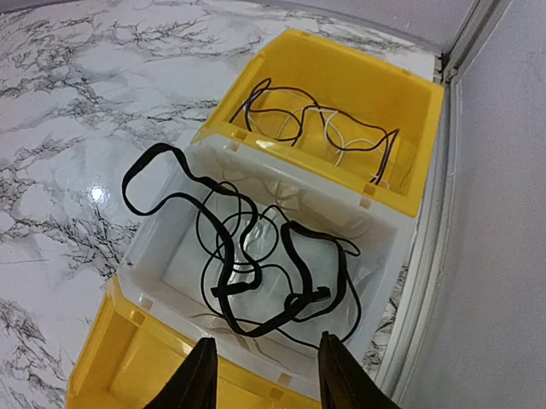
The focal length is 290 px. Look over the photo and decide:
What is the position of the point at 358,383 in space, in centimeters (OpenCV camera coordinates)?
(2.4, 4.7, 6.3)

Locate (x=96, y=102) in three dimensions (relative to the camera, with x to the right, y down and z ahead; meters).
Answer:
(-0.207, -0.122, 0.305)

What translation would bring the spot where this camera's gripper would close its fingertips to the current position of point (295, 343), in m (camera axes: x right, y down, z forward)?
(0.022, 0.059, 0.119)

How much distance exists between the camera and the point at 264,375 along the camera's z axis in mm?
140

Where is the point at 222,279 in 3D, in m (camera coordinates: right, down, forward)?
(-0.033, 0.059, 0.217)

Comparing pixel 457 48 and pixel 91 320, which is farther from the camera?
pixel 457 48

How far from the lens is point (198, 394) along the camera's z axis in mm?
72

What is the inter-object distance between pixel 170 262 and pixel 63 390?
0.605ft

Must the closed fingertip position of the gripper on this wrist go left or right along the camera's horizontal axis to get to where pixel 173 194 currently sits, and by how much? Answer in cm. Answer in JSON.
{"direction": "left", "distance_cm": 6.9}

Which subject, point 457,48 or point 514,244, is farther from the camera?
point 457,48

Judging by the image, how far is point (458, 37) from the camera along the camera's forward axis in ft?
0.982

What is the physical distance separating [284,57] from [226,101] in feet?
0.216

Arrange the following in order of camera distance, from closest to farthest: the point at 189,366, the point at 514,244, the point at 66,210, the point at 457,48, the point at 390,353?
the point at 189,366 → the point at 514,244 → the point at 390,353 → the point at 66,210 → the point at 457,48

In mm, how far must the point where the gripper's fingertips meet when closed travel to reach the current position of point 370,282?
91

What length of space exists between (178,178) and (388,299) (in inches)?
6.62

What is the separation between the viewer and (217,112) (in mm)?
243

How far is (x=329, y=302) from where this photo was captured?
22.1 cm

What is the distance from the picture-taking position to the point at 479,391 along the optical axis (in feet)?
0.443

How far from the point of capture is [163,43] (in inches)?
13.00

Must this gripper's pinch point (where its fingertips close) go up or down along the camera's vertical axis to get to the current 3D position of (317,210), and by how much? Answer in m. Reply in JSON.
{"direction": "up", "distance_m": 0.046}

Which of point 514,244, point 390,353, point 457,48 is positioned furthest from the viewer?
point 457,48

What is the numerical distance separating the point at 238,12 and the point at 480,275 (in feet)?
1.360

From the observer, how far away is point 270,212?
9.40 inches

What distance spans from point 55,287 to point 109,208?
10.3 centimetres

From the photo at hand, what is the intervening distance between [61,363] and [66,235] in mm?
132

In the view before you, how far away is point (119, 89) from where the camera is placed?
0.309 m

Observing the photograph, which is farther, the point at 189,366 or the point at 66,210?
the point at 66,210
